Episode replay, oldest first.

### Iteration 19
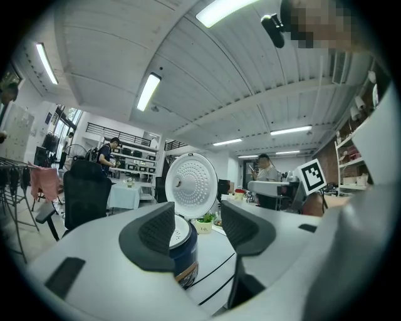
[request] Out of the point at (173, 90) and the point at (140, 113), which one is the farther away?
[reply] The point at (140, 113).
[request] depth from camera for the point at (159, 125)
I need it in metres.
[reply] Approximately 3.4 m.
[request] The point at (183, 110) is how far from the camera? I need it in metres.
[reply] Approximately 2.4 m.

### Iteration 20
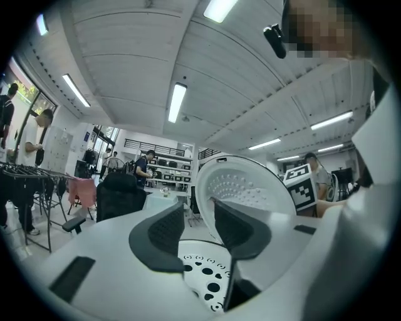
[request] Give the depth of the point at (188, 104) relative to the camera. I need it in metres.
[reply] Approximately 2.1 m.
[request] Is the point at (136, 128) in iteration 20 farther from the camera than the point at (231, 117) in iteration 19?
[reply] Yes.
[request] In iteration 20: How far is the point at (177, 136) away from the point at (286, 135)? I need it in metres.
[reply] Approximately 4.1 m.
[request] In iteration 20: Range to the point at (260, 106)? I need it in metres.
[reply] Approximately 1.7 m.
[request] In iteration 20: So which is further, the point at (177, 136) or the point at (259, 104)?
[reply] The point at (177, 136).
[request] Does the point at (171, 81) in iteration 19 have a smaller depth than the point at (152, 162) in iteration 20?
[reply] Yes.
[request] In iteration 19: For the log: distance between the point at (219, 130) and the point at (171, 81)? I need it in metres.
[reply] Approximately 2.4 m.
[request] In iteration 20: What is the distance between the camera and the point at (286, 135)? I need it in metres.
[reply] Approximately 2.6 m.
